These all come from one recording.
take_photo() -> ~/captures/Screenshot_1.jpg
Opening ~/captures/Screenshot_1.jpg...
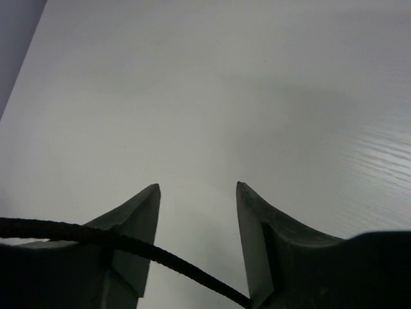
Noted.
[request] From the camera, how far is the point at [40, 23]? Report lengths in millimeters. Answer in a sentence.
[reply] It's roughly 541 mm from the lens.
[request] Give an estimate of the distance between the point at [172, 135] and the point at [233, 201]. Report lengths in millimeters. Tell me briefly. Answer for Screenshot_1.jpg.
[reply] Best guess: 103 mm.
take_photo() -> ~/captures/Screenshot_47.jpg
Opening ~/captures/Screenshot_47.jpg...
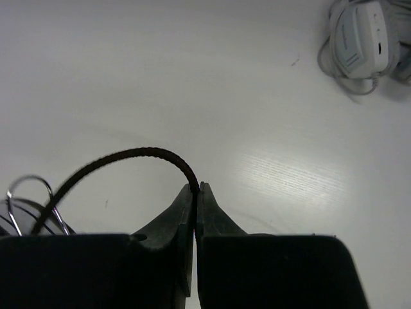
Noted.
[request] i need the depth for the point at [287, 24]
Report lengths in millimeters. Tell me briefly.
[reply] Around 454 mm.
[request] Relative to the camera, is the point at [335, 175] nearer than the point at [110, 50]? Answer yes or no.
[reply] Yes.
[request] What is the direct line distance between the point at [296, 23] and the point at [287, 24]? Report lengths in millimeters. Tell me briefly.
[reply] About 15 mm.
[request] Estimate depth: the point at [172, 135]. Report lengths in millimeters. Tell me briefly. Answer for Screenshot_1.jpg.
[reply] Looks like 281 mm.
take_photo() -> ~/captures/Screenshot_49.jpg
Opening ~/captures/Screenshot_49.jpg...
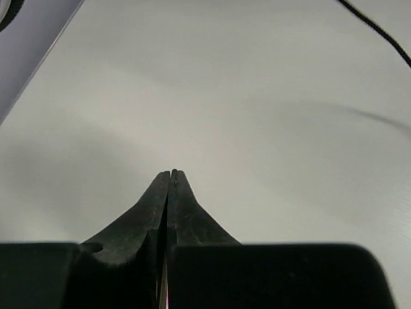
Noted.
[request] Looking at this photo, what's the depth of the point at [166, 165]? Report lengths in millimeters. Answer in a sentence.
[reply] The depth is 465 mm.
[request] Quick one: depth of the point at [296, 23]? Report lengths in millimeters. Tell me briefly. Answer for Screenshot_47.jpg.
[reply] 454 mm or so.
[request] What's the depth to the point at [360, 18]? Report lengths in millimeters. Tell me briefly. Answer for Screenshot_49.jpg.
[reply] 424 mm.
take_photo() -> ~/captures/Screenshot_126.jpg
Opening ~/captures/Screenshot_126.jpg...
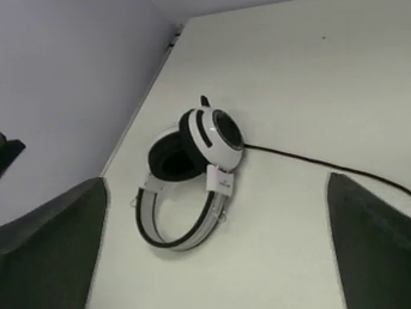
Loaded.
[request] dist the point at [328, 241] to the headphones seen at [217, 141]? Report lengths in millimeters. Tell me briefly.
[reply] Just about 193 mm.
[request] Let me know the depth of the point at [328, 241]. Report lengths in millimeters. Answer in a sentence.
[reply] It's about 526 mm away.
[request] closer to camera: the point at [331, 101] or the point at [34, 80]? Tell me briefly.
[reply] The point at [331, 101], it seems.
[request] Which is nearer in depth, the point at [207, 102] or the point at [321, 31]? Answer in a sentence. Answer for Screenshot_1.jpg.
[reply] The nearer one is the point at [321, 31].
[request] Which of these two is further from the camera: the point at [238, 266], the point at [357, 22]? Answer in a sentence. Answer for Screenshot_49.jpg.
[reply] It's the point at [357, 22].
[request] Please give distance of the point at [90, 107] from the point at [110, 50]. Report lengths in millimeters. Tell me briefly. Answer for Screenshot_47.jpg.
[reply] Around 117 mm.
